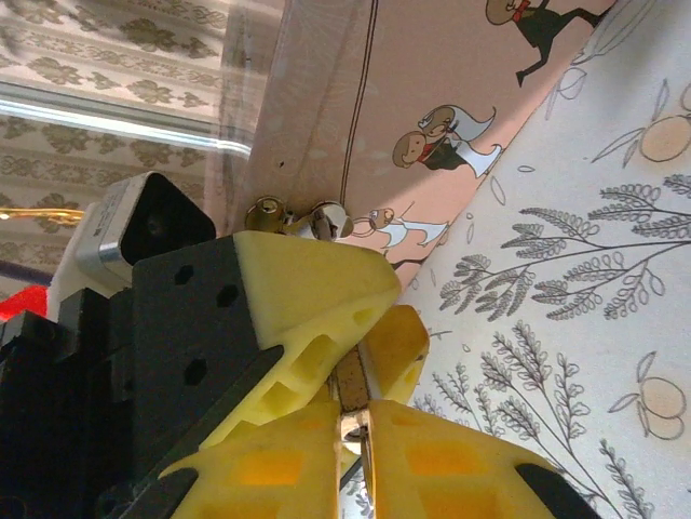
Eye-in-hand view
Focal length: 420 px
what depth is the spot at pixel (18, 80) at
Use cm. 66.6 centimeters from the camera.
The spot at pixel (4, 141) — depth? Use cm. 68.8 centimeters.
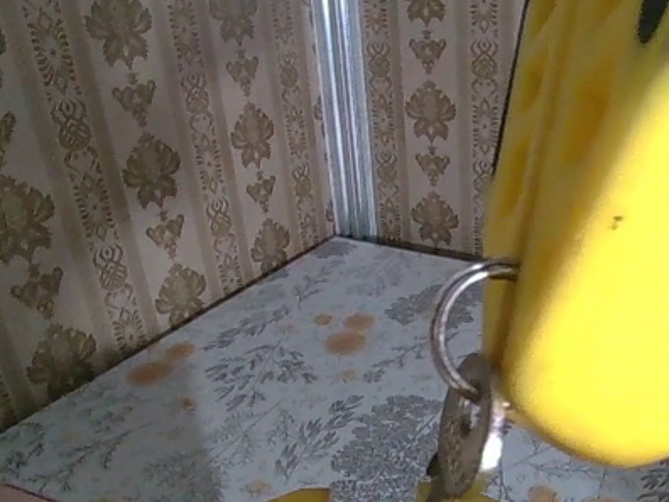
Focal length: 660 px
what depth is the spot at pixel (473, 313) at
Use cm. 64.9 centimeters from the camera.
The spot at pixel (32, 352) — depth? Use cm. 57.8 centimeters.
